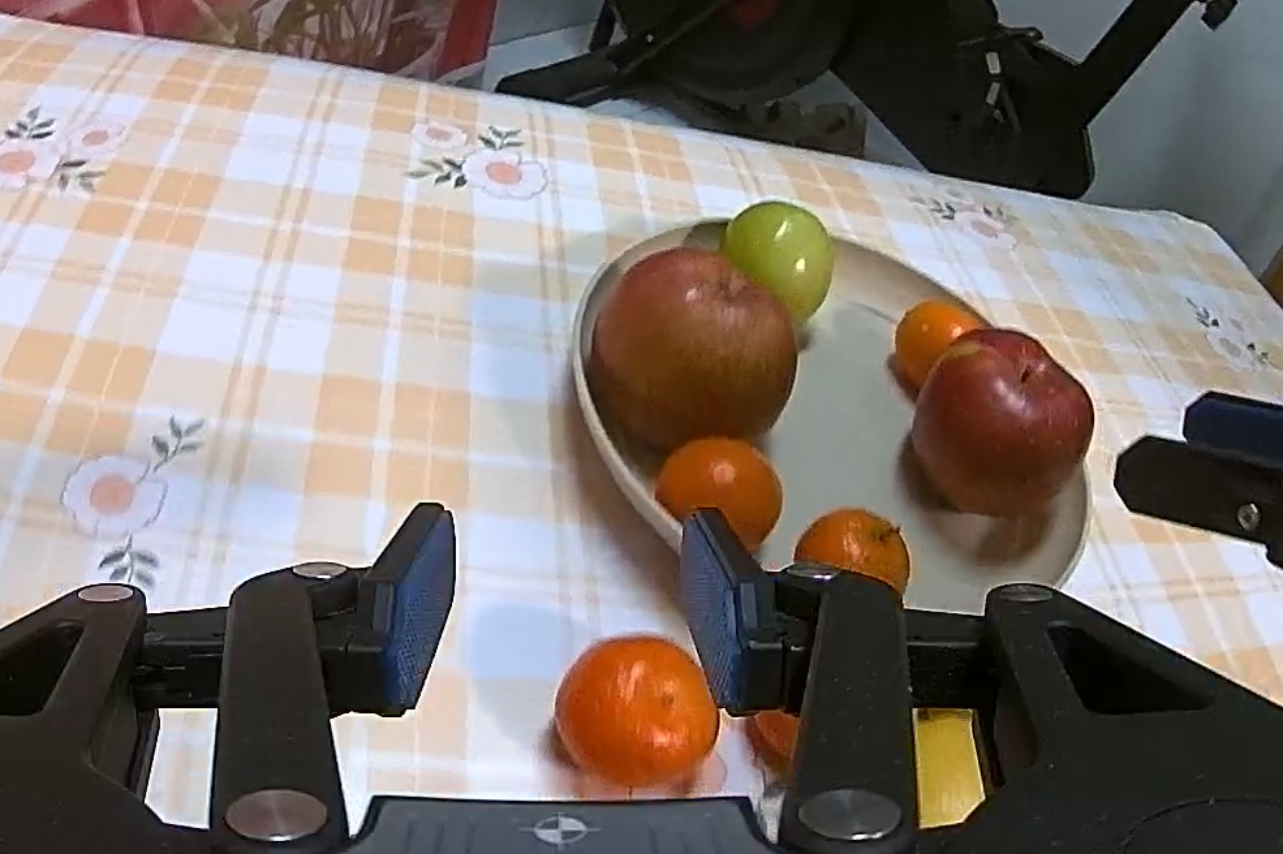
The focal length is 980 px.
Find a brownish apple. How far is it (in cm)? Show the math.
Location: (694, 349)
Endpoints: (588, 365), (796, 330)
Size in the image = sqrt((796 - 588)^2 + (365 - 330)^2) = 211 px
True size: about 6.5 cm
Depth = focal length * true size / size in the image = 980 * 6.5 / 211 = 30.2 cm
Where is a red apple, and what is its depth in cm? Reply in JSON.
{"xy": [1003, 421], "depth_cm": 28.9}
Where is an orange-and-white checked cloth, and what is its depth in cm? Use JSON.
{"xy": [63, 330], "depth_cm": 29.7}
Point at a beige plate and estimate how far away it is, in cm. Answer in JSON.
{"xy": [844, 408], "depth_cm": 35.0}
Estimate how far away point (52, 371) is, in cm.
28.2
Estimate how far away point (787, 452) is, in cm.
32.6
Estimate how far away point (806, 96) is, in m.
1.534
